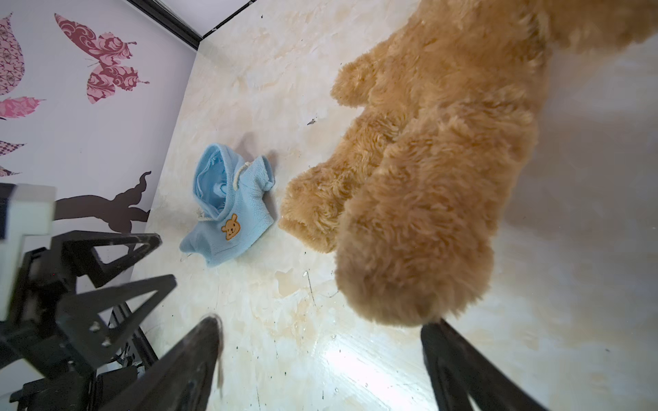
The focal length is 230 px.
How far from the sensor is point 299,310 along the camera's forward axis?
25.3cm

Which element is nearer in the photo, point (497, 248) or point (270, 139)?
point (497, 248)

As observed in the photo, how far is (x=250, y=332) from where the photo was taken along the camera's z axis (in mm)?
291

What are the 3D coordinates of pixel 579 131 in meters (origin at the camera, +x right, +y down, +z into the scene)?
(0.169, -0.038, 0.149)

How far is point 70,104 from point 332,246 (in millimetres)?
745

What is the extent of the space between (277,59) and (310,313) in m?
0.371

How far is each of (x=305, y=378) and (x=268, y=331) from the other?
68mm

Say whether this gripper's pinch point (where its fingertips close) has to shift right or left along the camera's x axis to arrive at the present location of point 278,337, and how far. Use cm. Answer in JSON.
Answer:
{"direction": "left", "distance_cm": 4.6}

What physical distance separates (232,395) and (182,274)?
0.230 m

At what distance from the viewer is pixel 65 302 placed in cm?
18.0

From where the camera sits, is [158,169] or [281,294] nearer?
[281,294]

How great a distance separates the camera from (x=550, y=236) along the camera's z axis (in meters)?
0.147

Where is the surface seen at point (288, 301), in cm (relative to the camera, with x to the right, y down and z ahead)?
(-3.5, 11.5, 26.5)

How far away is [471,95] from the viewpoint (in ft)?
0.399

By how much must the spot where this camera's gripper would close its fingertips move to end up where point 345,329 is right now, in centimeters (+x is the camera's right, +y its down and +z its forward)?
(2.6, 6.8, 12.2)

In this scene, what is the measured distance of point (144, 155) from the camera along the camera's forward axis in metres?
0.659

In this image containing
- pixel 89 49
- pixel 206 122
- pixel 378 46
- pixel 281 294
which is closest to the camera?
pixel 378 46

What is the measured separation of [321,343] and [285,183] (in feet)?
0.594

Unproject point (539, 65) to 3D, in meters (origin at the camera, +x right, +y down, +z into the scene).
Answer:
(0.121, -0.066, 0.127)

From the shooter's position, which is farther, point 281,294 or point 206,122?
point 206,122

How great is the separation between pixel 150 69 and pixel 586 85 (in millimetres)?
864

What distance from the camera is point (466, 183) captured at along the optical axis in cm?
9.8

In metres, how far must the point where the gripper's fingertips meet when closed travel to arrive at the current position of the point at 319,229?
0.072

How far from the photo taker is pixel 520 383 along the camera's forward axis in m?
0.141

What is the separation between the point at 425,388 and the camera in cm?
16.9

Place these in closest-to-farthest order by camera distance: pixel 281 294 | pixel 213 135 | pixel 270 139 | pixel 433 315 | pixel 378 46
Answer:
1. pixel 433 315
2. pixel 378 46
3. pixel 281 294
4. pixel 270 139
5. pixel 213 135

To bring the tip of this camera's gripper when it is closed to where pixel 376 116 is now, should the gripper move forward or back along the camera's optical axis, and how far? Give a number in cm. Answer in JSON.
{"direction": "forward", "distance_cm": 6.8}
